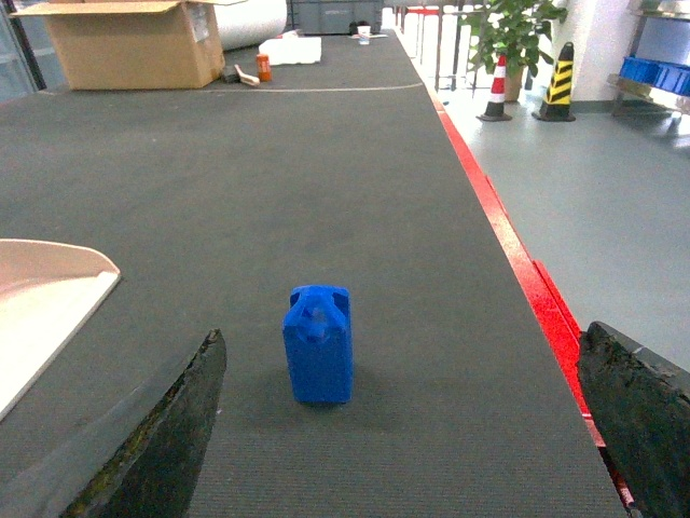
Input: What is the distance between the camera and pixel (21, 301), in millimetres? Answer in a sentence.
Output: Seen from the camera, pixel (21, 301) lies at a depth of 453 millimetres.
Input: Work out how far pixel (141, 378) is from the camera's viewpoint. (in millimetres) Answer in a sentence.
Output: The z-distance from the camera to pixel (141, 378) is 364 millimetres.
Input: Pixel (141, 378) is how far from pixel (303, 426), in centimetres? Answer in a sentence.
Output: Measured point to point, pixel (303, 426) and pixel (141, 378) are 15.1 centimetres apart.
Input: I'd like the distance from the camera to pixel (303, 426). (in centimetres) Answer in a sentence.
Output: From where the picture was taken, pixel (303, 426) is about 31.9 centimetres away.
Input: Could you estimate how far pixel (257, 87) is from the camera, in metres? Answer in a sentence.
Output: In camera coordinates, pixel (257, 87) has a depth of 1.363 metres.
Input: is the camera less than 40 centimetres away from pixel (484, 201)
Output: No.
